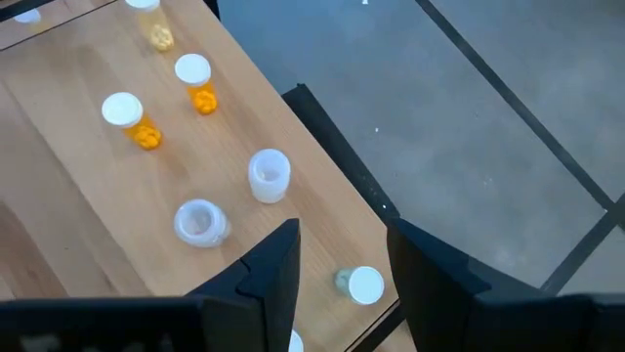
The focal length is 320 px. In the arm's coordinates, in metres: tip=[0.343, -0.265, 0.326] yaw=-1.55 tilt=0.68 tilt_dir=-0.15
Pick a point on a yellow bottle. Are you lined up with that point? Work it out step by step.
Yellow bottle: at (150, 15)
Going straight down, the gripper lands at: (301, 258)
Gap right in the picture: about -0.140 m
Gap up in the picture: about 0.196 m
Picture right, in the arm's axes = (cos(yaw), sin(yaw)) = (cos(-1.55), sin(-1.55)) = (0.021, -1.000)
Picture up, in the arm's axes = (-sin(yaw), cos(yaw)) = (1.000, 0.021)
Move = gap right * picture right + gap up * picture up = -0.140 * (0.021, -1.000) + 0.196 * (1.000, 0.021) = (0.193, 0.144) m
New position = tip + move = (0.343, -0.265) + (0.193, 0.144) = (0.536, -0.121) m
Distance to move = sqrt(0.193^2 + 0.144^2) = 0.241 m
Lined up (within 0.02 m)? 0.241 >= 0.02, so no
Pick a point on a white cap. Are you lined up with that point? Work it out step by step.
White cap: at (191, 67)
Going straight down, the gripper lands at: (301, 258)
Gap right in the picture: about -0.096 m
Gap up in the picture: about 0.140 m
Picture right, in the arm's axes = (cos(yaw), sin(yaw)) = (cos(-1.55), sin(-1.55)) = (0.021, -1.000)
Picture up, in the arm's axes = (-sin(yaw), cos(yaw)) = (1.000, 0.021)
Move = gap right * picture right + gap up * picture up = -0.096 * (0.021, -1.000) + 0.140 * (1.000, 0.021) = (0.138, 0.099) m
New position = tip + move = (0.343, -0.265) + (0.138, 0.099) = (0.481, -0.166) m
Distance to move = sqrt(0.138^2 + 0.099^2) = 0.170 m
Lined up (within 0.02 m)? 0.170 >= 0.02, so no
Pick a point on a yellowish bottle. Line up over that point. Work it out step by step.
Yellowish bottle: at (124, 113)
Going straight down, the gripper lands at: (301, 258)
Gap right in the picture: about -0.139 m
Gap up in the picture: about 0.097 m
Picture right, in the arm's axes = (cos(yaw), sin(yaw)) = (cos(-1.55), sin(-1.55)) = (0.021, -1.000)
Picture up, in the arm's axes = (-sin(yaw), cos(yaw)) = (1.000, 0.021)
Move = gap right * picture right + gap up * picture up = -0.139 * (0.021, -1.000) + 0.097 * (1.000, 0.021) = (0.094, 0.141) m
New position = tip + move = (0.343, -0.265) + (0.094, 0.141) = (0.437, -0.124) m
Distance to move = sqrt(0.094^2 + 0.141^2) = 0.169 m
Lined up before the move (within 0.02 m)? 0.169 >= 0.02, so no
